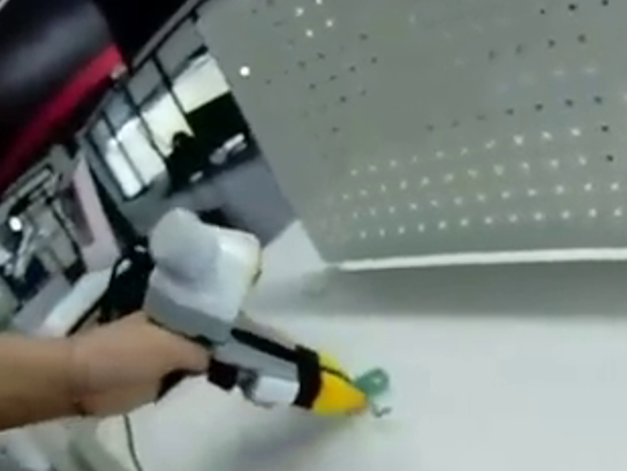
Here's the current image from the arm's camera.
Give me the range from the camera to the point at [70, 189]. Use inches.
34.8in.
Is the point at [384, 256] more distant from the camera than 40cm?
Yep.
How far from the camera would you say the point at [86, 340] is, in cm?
25.6cm.
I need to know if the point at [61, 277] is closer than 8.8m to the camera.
Yep.
